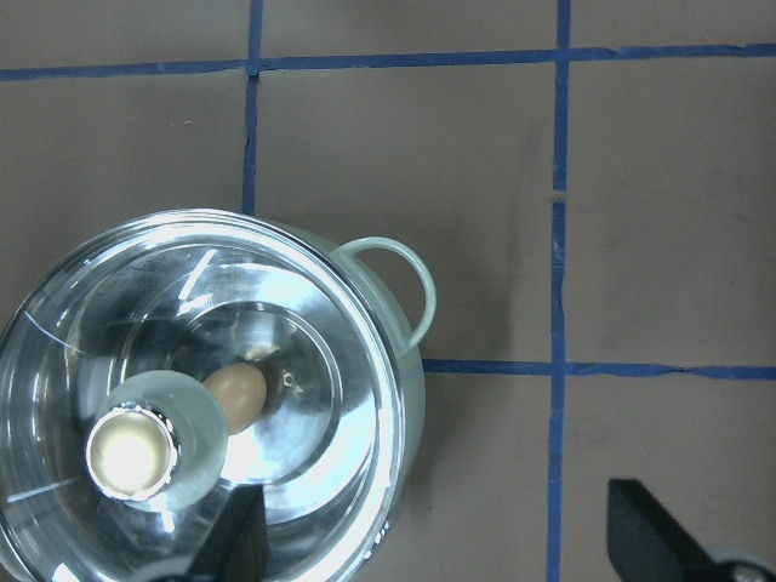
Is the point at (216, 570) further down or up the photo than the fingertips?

down

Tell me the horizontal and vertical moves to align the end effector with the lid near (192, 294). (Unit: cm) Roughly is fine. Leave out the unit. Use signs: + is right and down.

-15, -4

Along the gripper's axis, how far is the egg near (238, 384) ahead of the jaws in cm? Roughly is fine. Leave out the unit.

21

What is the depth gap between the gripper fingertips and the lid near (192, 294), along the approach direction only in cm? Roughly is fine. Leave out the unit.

23

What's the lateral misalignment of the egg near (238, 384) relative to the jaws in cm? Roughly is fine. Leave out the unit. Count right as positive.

-11

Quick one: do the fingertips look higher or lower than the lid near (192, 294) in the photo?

lower

